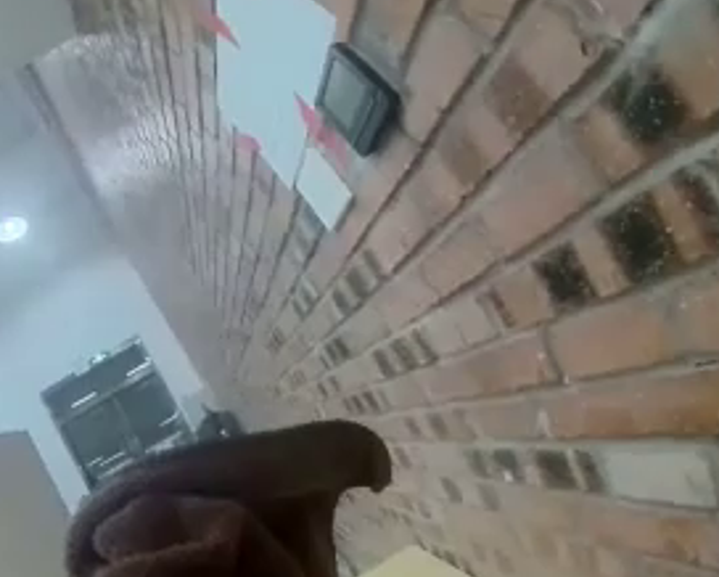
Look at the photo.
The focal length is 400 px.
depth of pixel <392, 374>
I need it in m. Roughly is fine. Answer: Roughly 0.68 metres.
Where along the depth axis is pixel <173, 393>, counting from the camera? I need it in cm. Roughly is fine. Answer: Roughly 516 centimetres.
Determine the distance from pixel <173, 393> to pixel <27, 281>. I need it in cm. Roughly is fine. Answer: Roughly 293 centimetres.
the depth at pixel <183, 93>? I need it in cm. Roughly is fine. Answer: Roughly 77 centimetres.
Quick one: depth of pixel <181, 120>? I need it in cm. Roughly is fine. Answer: Roughly 86 centimetres.
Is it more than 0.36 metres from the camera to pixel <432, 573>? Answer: Yes.
